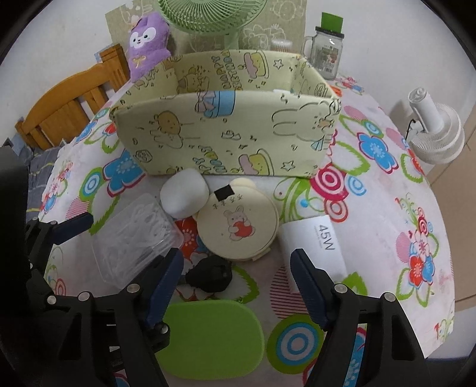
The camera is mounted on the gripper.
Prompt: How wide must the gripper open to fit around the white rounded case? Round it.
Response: 5 cm

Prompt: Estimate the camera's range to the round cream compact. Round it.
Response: 16 cm

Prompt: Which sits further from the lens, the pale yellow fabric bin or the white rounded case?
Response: The white rounded case

